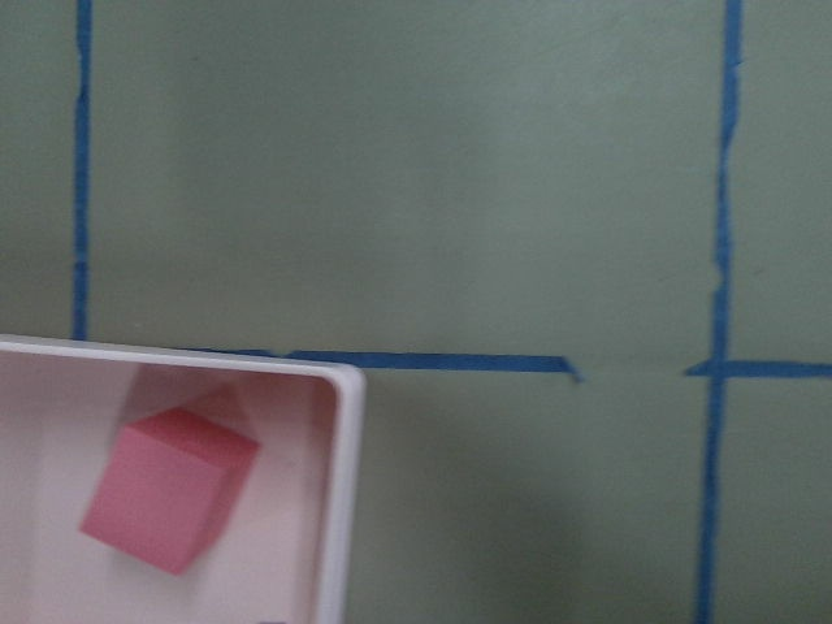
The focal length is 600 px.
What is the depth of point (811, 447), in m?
0.354
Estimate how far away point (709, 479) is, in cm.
35.8
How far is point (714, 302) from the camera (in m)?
0.357
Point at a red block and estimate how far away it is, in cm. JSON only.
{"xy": [177, 468], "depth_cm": 31.6}
